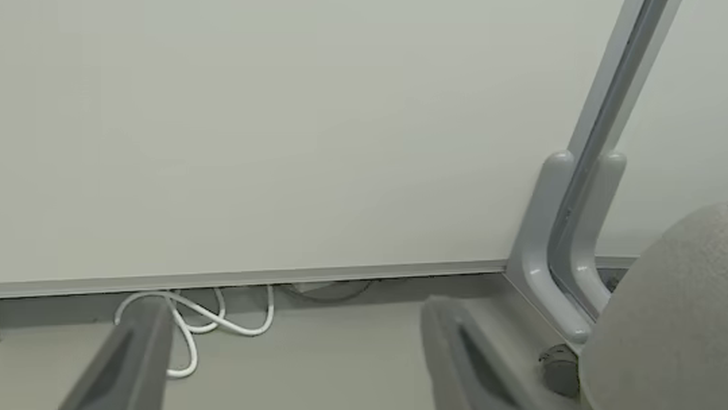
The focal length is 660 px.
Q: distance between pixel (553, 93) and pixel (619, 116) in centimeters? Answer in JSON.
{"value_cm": 10.7}
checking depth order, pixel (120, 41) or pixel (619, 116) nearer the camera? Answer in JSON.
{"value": "pixel (120, 41)"}
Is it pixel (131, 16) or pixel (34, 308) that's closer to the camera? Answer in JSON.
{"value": "pixel (131, 16)"}
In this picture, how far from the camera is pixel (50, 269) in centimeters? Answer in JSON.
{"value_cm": 69.5}
